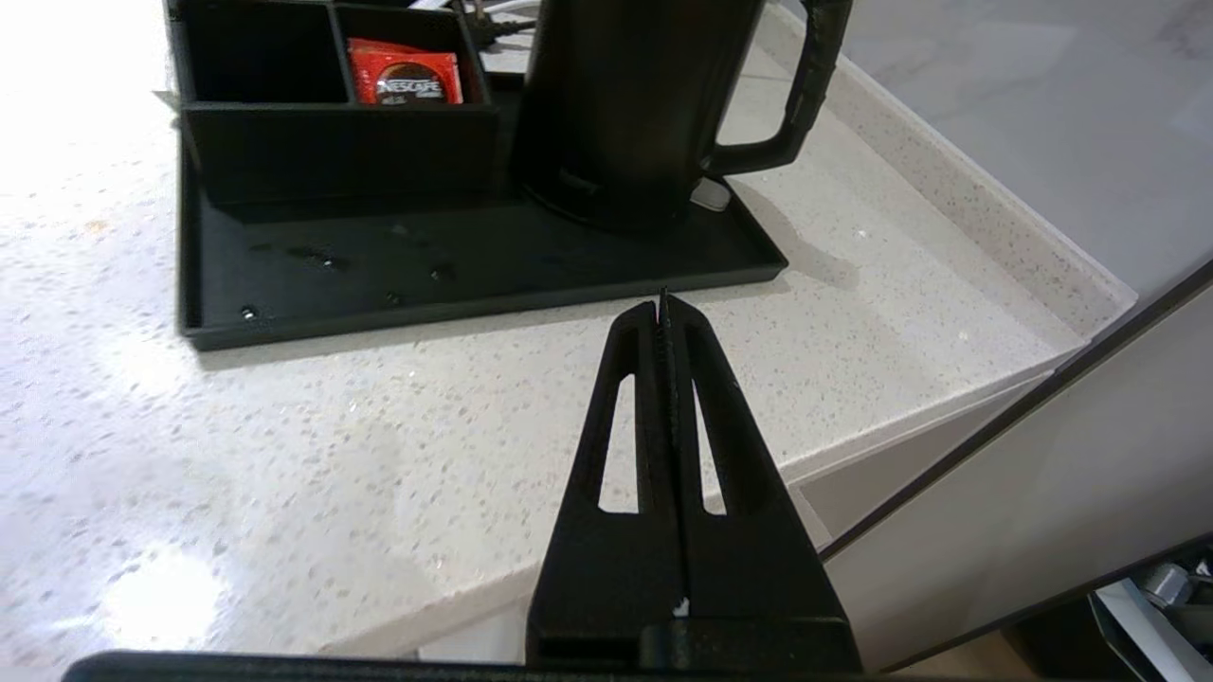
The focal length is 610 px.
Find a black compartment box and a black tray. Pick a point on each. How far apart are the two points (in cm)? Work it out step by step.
Black compartment box: at (288, 143), depth ≈ 31.6 cm
Black tray: at (334, 266), depth ≈ 32.6 cm
Gap in the image plane ≈ 6.7 cm
Depth gap = 32.6 - 31.6 = 1.0 cm
Straight-line distance = √(gap in the image plane² + depth gap²) = √(6.7² + 1.0²) = 6.8 cm
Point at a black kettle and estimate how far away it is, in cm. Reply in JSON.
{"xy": [633, 69], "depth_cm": 33.1}
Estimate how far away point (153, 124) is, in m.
0.366
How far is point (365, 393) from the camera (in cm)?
28.1
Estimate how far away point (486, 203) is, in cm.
38.9
